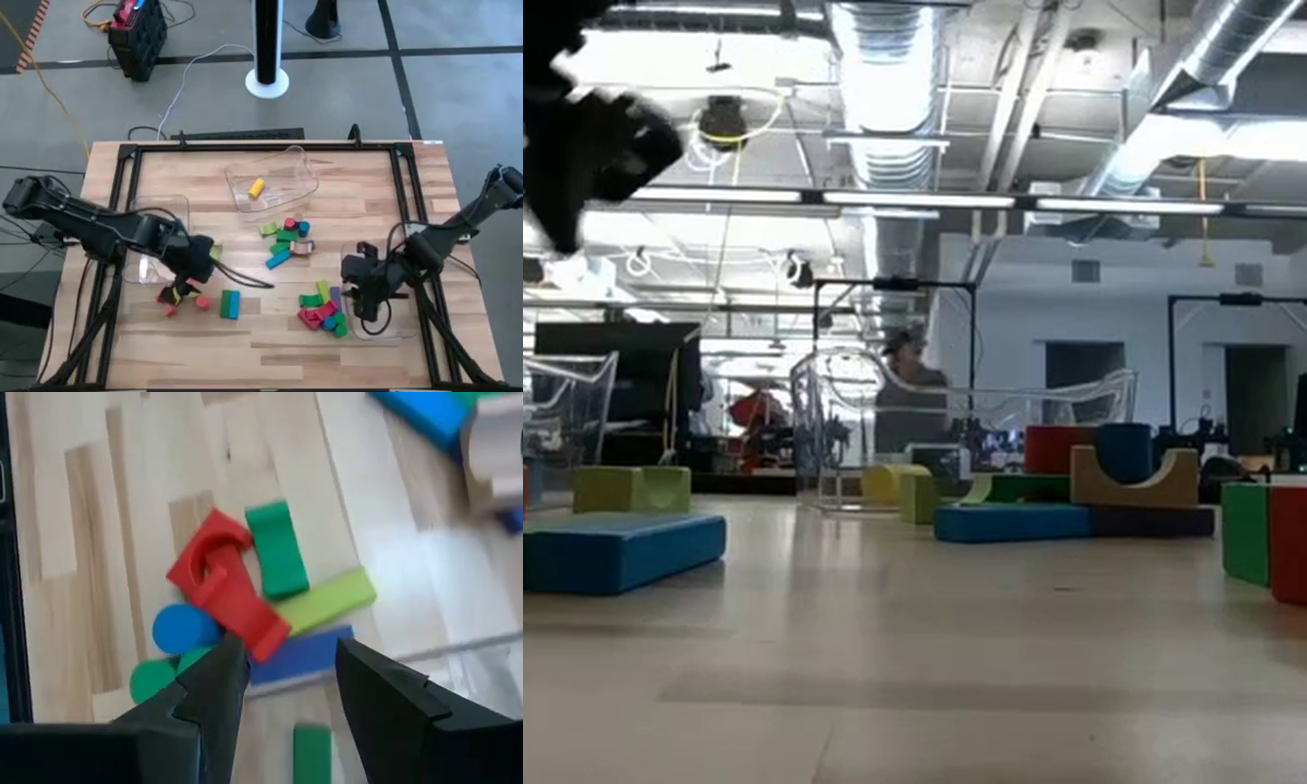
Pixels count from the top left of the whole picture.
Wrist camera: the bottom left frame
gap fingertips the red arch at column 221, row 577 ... 12.0 centimetres
